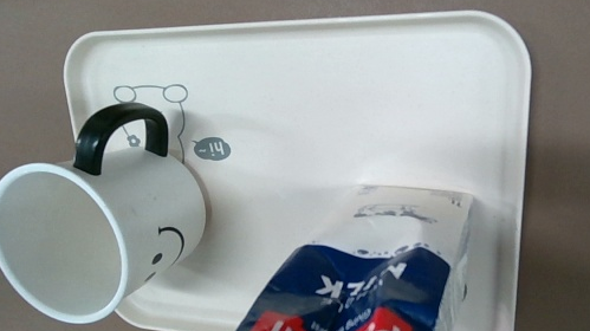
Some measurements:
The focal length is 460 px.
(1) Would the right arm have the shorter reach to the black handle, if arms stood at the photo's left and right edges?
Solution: no
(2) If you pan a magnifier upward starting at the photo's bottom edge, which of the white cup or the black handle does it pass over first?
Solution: the white cup
